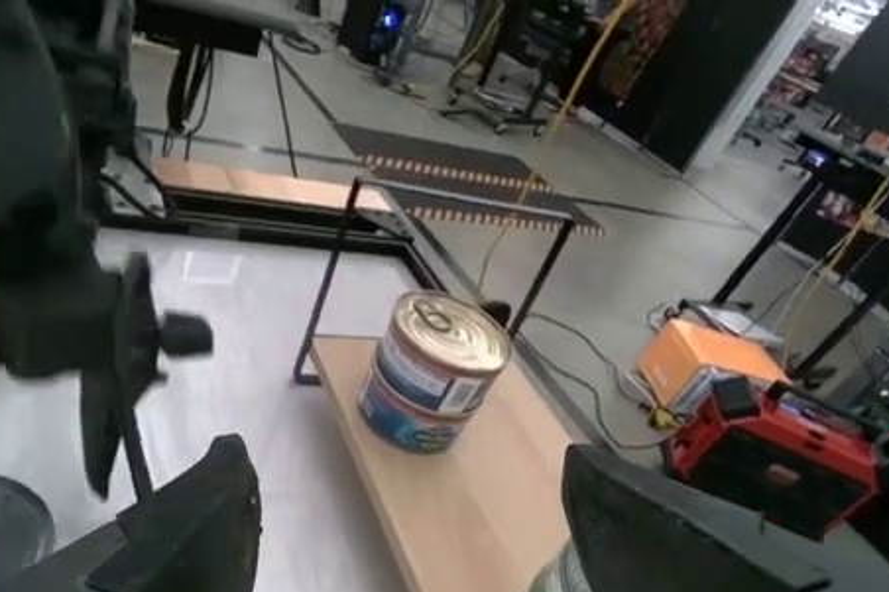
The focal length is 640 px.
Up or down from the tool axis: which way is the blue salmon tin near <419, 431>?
down

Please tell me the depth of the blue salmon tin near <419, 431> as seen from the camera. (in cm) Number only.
43.5

